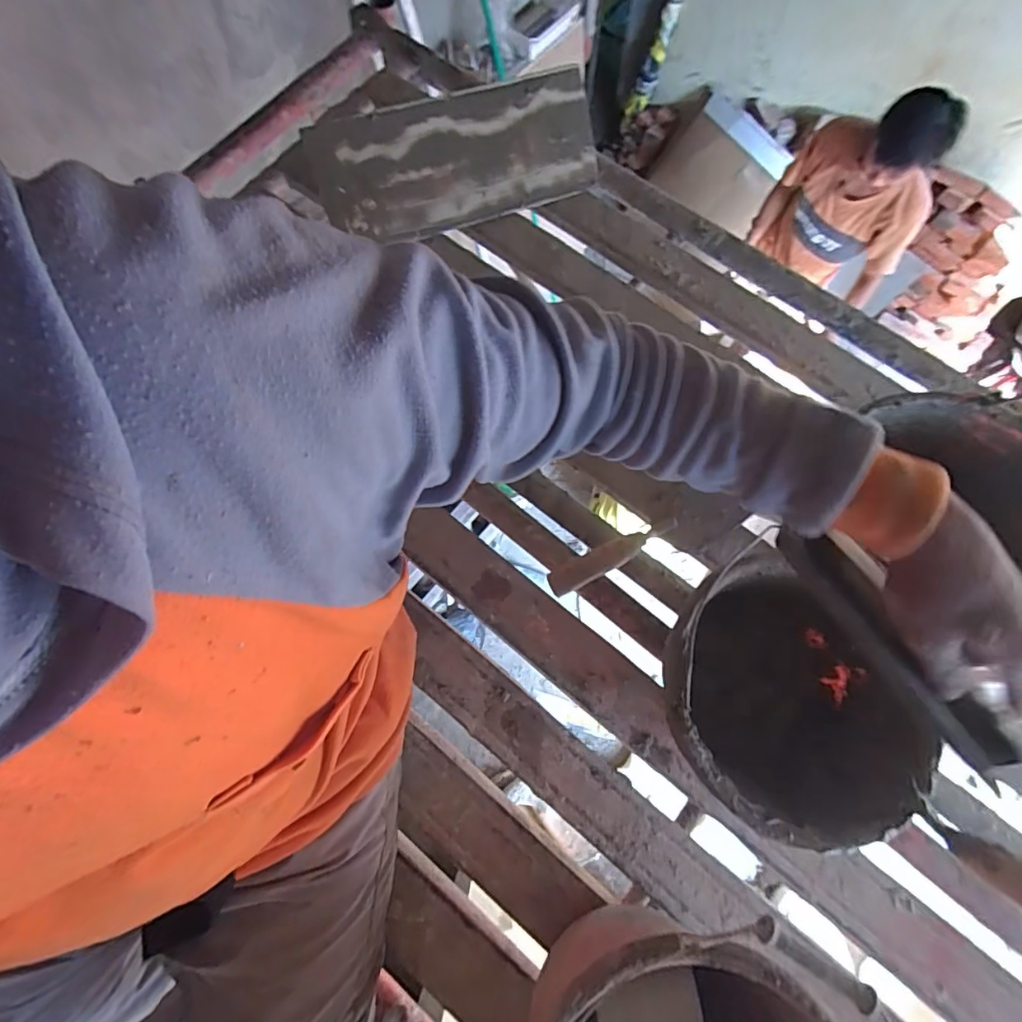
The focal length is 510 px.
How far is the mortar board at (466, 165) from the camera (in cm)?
72.6
